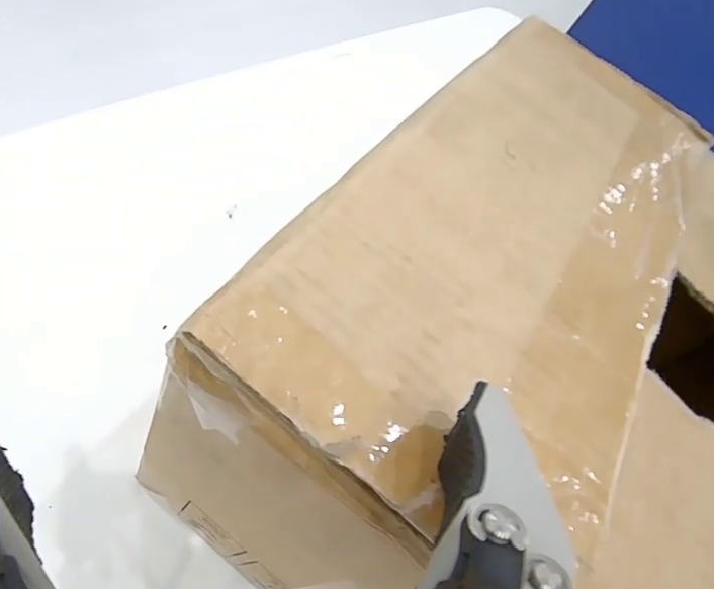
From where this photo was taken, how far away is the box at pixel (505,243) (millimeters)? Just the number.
192

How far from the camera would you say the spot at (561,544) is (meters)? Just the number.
0.089

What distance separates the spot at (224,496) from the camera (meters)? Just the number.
0.165

